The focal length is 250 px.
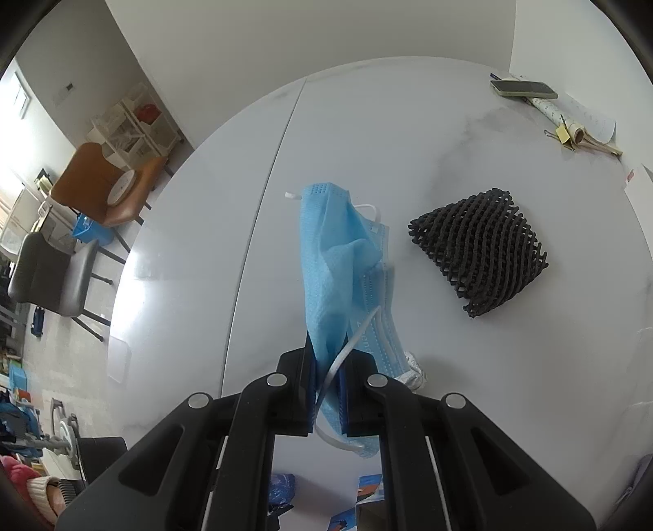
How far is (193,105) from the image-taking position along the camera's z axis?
0.95 metres

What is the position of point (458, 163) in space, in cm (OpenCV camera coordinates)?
(17.4, -13.8, 27.6)

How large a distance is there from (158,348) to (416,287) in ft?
0.97

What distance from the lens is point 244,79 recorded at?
2.781 ft

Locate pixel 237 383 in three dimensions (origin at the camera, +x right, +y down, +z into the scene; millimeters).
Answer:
(-83, 109, 211)

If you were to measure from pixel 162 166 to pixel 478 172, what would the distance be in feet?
4.80

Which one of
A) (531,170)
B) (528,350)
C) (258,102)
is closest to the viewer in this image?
(528,350)

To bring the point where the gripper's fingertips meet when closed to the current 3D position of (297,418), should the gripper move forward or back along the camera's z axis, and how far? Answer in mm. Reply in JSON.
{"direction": "back", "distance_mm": 66}

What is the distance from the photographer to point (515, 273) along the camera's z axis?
0.593 ft

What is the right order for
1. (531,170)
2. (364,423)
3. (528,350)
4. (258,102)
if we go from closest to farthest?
(364,423) < (528,350) < (531,170) < (258,102)

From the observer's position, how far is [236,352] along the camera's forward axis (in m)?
0.23

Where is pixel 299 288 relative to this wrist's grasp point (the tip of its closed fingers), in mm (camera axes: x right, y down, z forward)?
(-26, -17, 113)

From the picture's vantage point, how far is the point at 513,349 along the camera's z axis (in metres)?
0.17

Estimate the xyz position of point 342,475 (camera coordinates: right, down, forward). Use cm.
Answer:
(1.4, 17.4, 15.8)

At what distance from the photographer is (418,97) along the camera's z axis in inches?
14.27

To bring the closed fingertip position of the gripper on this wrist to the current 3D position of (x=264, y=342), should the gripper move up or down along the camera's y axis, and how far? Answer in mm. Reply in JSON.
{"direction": "down", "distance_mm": 33}

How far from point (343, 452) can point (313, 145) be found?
0.38m

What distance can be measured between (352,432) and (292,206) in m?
0.26

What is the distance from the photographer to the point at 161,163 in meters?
1.10

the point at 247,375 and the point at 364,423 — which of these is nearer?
the point at 364,423

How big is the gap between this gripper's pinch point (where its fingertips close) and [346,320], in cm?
4.3

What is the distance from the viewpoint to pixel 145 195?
39.31 inches

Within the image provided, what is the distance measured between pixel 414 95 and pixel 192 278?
477mm

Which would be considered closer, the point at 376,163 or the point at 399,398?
the point at 399,398

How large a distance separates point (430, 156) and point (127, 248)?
174.1cm

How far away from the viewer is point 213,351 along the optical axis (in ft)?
0.75
